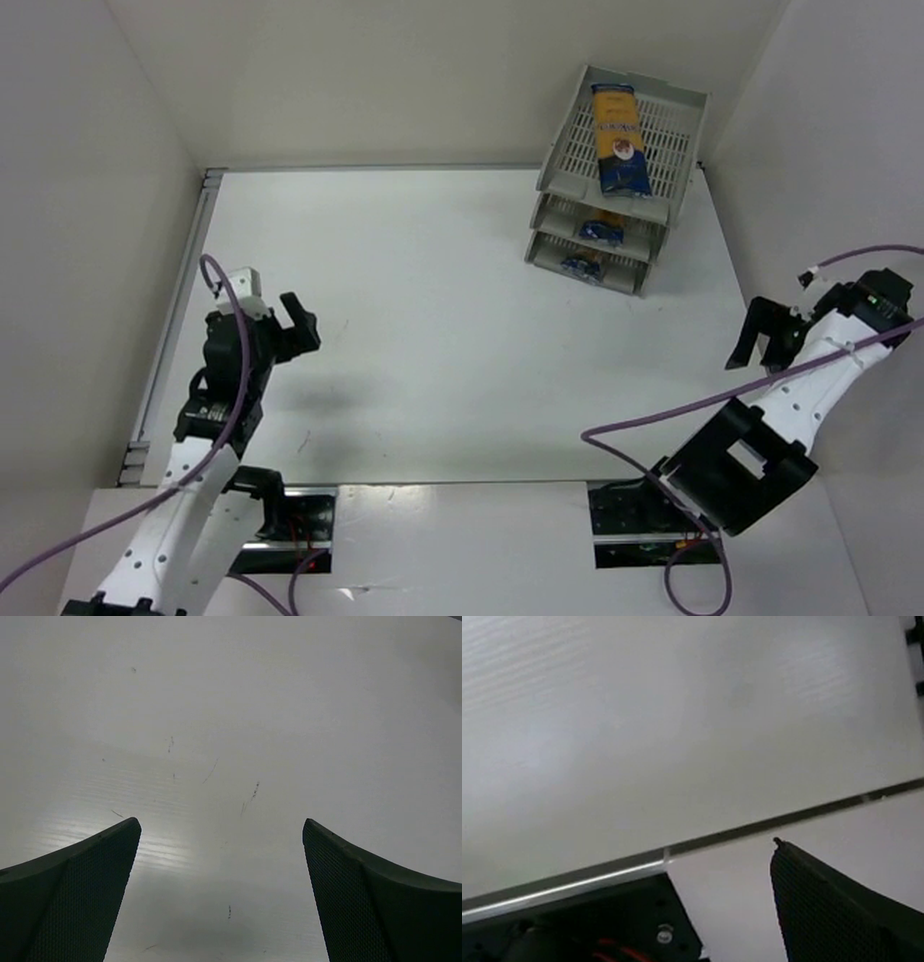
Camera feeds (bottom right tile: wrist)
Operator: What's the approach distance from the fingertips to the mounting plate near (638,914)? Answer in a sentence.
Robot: The forward distance from the fingertips along the approach axis to the mounting plate near (638,914) is 8.3 centimeters.
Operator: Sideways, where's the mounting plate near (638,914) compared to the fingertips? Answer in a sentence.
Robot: Measured sideways from the fingers, the position of the mounting plate near (638,914) is 1.0 centimeters to the right.
